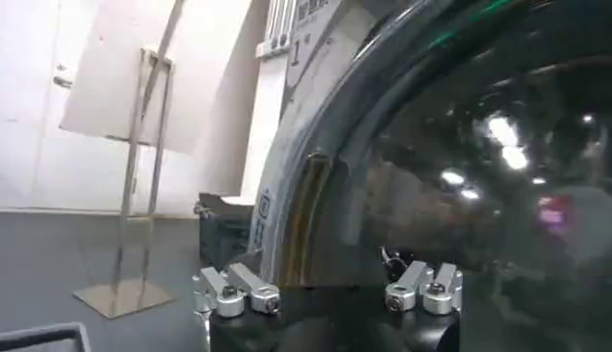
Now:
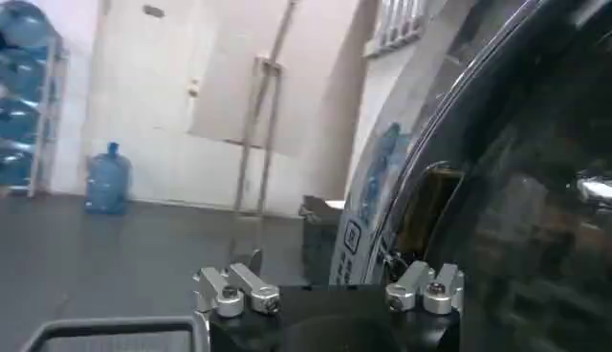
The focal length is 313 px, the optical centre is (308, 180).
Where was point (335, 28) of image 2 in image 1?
[226, 28]
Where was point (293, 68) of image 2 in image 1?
[184, 64]
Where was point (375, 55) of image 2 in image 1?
[267, 56]
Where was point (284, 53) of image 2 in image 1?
[174, 47]
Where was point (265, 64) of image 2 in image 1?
[152, 58]
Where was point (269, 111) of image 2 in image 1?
[158, 106]
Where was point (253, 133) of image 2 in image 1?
[141, 129]
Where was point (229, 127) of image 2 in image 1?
[111, 122]
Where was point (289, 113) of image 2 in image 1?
[180, 109]
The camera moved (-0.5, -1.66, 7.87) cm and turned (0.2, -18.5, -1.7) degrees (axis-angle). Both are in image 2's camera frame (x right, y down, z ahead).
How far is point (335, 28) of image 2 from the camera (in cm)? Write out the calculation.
Match in image 1: (226, 28)
Lens distortion: small
Corrected for the turn = (226, 28) rotated by (-0.2, 18.5, 1.7) degrees = (333, 33)
Disparity in y = 33 - 28 = 5 px, too small to triangulate
Estimated depth ≈ 145.0 cm
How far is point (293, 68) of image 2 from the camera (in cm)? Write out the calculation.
Match in image 1: (184, 64)
Lens distortion: small
Corrected for the turn = (184, 64) rotated by (-0.2, 18.5, 1.7) degrees = (294, 71)
Disparity in y = 71 - 68 = 3 px, too small to triangulate
Estimated depth ≈ 141.8 cm
